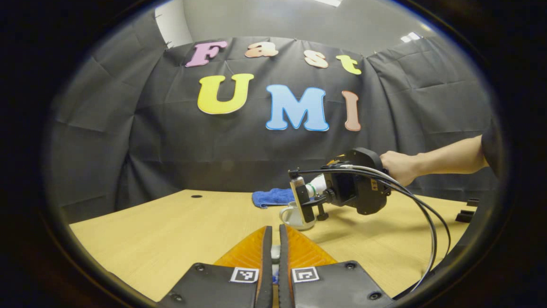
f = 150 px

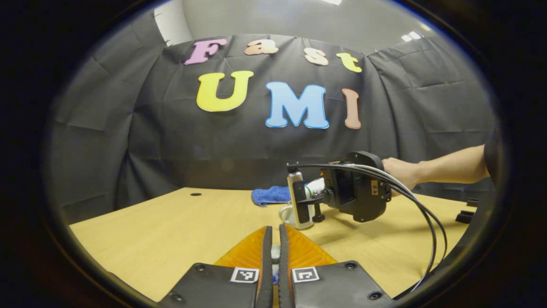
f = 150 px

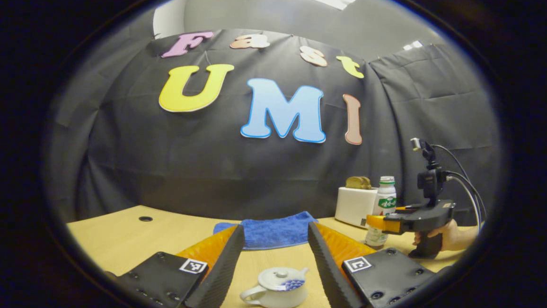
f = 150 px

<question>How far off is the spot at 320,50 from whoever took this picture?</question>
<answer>78.8 cm</answer>
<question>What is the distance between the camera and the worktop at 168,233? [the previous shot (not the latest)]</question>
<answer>25.7 cm</answer>
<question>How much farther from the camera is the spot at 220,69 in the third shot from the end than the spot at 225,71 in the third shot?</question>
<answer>22.1 cm</answer>
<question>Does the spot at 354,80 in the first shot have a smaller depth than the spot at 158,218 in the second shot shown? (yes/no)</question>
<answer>no</answer>
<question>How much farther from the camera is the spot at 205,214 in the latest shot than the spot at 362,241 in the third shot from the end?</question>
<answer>28.7 cm</answer>
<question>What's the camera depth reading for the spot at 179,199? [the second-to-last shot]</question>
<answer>55.4 cm</answer>
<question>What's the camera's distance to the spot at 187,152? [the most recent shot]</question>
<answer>52.1 cm</answer>
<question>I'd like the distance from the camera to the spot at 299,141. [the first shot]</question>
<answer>82.2 cm</answer>
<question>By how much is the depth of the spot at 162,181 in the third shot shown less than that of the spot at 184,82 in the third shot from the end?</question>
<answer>27.2 cm</answer>
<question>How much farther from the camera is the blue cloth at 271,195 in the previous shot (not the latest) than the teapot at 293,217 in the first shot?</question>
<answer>25.7 cm</answer>
